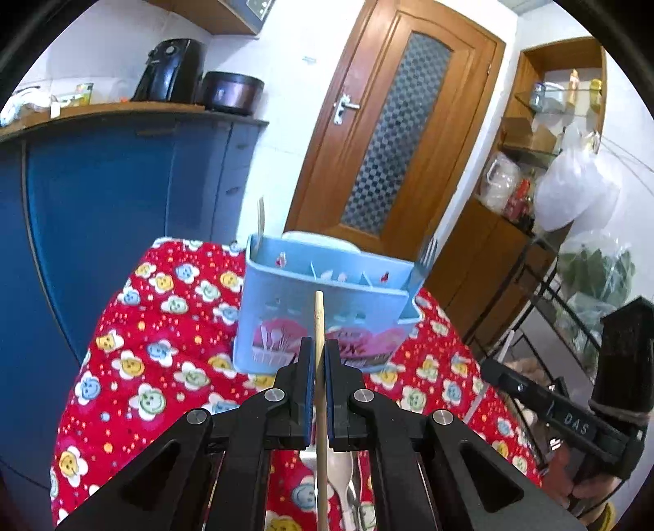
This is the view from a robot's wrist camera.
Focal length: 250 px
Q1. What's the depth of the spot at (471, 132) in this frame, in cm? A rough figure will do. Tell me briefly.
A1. Around 107 cm.

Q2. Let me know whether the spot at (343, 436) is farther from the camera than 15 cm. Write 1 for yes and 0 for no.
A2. 0

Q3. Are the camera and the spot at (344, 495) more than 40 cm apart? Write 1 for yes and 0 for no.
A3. 0

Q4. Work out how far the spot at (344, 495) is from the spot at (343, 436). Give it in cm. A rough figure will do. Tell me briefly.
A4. Just about 17 cm.

